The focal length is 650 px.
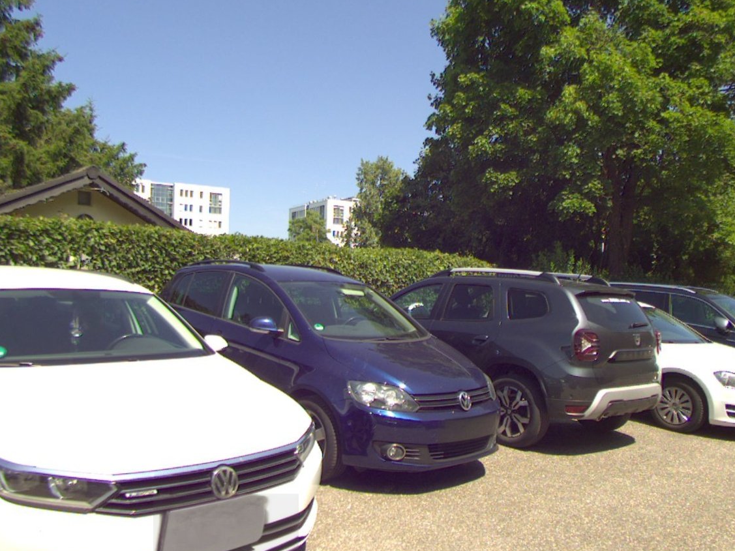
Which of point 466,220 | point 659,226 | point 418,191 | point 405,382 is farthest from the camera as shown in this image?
point 418,191

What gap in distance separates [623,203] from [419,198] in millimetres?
7371

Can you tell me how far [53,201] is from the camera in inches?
425

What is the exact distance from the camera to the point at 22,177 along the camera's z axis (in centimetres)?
1922

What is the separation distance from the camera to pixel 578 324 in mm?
5950

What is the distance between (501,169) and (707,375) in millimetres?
11421

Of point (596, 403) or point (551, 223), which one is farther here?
point (551, 223)

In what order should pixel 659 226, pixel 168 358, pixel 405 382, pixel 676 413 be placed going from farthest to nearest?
pixel 659 226 → pixel 676 413 → pixel 405 382 → pixel 168 358

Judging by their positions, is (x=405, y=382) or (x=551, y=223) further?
(x=551, y=223)

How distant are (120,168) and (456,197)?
49.2ft

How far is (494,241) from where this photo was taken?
80.9 feet

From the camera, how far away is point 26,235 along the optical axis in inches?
304

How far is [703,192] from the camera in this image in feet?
62.4

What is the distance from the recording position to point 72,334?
15.3 feet

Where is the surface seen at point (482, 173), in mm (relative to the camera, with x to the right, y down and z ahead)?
(3123, -2656, 18080)

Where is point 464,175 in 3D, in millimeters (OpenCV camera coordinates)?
(2863, -2872, 19685)

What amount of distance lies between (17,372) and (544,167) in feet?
53.1

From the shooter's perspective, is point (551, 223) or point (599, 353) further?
point (551, 223)

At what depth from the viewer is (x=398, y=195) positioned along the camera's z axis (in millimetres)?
26551

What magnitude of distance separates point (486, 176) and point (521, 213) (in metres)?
4.41

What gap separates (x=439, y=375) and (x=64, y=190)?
823 centimetres

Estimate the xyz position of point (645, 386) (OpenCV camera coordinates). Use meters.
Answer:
(2.64, 1.02, 6.29)

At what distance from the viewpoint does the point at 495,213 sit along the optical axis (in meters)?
19.8
